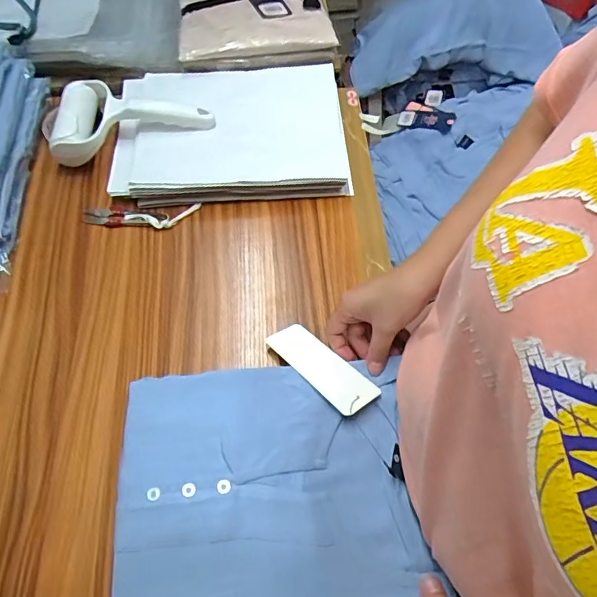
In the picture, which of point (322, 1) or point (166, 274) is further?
point (322, 1)

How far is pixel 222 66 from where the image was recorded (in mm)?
646

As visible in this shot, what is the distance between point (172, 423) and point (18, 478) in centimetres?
15.2

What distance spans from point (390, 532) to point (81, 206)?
487 mm

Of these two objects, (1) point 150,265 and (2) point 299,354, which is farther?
(1) point 150,265

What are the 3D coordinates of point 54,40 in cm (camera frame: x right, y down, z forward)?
(-33.0, -34.9, 64.0)

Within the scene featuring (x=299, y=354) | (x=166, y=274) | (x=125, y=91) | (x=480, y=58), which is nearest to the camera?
(x=299, y=354)

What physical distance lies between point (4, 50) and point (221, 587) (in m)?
0.65

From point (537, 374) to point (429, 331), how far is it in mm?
199

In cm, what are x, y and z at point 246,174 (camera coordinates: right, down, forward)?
(-6.7, -16.0, 61.2)

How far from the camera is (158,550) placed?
37.1cm

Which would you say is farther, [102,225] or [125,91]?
[125,91]

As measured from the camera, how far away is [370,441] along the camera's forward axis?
0.42m

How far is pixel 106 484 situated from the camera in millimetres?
423

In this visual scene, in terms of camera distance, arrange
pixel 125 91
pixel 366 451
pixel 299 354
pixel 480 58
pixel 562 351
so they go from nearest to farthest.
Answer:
pixel 562 351 < pixel 366 451 < pixel 299 354 < pixel 125 91 < pixel 480 58

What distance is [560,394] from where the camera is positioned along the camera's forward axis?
0.18 meters

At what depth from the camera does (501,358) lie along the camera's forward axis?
0.21 metres

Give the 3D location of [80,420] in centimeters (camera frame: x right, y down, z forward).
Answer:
(-20.8, 11.7, 45.2)

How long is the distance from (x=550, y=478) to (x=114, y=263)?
48.9 cm

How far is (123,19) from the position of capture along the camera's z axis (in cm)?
65.9

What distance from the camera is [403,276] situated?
418mm

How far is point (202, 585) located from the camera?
360 mm

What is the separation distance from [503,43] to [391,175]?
1.238ft
